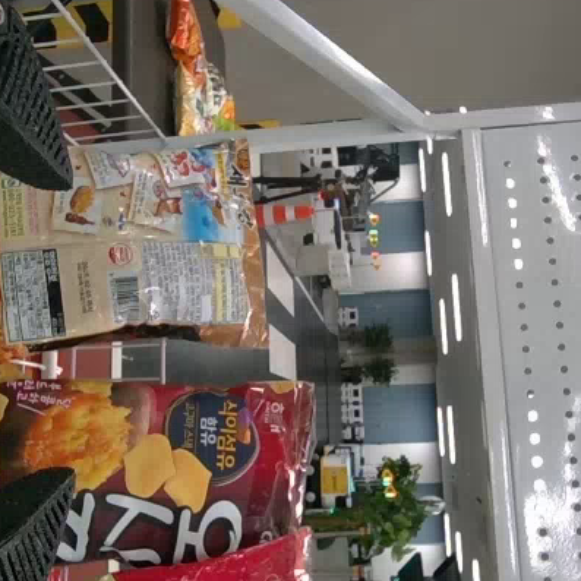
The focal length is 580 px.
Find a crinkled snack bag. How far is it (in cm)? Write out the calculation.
Position in the image: (192, 471)
Edge pixels: (122, 559), (131, 382)
Apparent span = √((131 − 122)² + (559 − 382)²) = 177 px
Real span ≈ 11.5 cm
Distance = focal length × real span ÷ apparent span = 580 × 11.5 ÷ 177 = 37.7 cm
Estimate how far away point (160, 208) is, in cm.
41.3
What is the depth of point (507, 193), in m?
0.490
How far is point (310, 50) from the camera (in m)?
0.408
